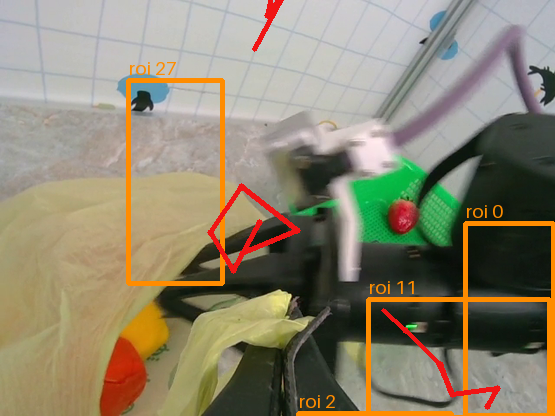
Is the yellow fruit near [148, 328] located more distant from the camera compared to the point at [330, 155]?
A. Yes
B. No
A.
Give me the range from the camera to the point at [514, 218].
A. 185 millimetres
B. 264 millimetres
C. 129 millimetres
C.
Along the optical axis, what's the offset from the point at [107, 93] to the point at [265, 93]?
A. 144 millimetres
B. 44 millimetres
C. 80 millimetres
A.
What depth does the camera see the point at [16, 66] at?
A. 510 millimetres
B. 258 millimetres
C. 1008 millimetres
A.
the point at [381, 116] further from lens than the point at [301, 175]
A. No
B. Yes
B.
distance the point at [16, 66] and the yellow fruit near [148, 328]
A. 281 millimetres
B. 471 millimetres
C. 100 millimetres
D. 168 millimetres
B.
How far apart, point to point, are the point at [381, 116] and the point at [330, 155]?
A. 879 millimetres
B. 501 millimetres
A.
